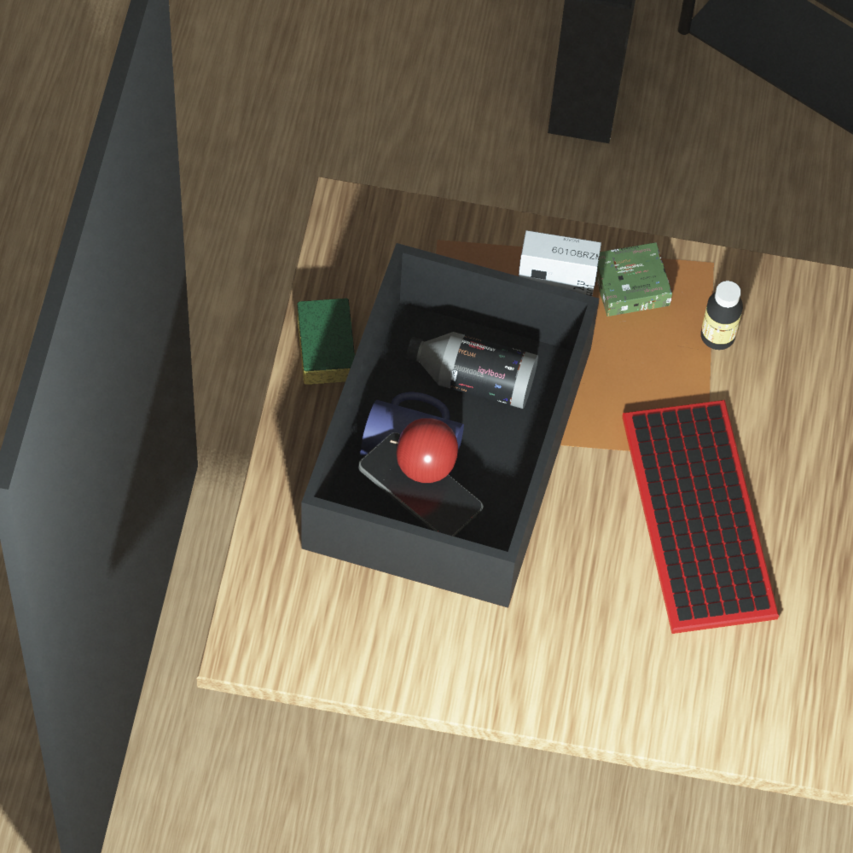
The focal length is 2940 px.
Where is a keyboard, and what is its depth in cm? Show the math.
Pixel: (699, 517)
Edge pixels: (647, 528), (750, 504)
Apparent size = sqrt((750 - 647)^2 + (528 - 504)^2) = 106 px
True size ≈ 13.2 cm
Distance from the camera = focal length * true size / apparent size = 2940 * 13.2 / 106 = 366.1 cm
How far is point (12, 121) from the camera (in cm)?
489.9
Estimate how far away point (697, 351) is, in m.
3.71
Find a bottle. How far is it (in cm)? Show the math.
Pixel: (477, 367)
Edge pixels: (408, 347), (532, 382)
Apparent size = sqrt((532 - 408)^2 + (382 - 347)^2) = 129 px
True size ≈ 16.2 cm
Distance from the camera = focal length * true size / apparent size = 2940 * 16.2 / 129 = 369.2 cm
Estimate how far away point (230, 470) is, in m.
4.59
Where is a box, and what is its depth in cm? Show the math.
Pixel: (632, 280)
Edge pixels: (598, 285), (665, 273)
Apparent size = sqrt((665 - 598)^2 + (285 - 273)^2) = 68 px
True size ≈ 8.8 cm
Distance from the camera = focal length * true size / apparent size = 2940 * 8.8 / 68 = 380.5 cm
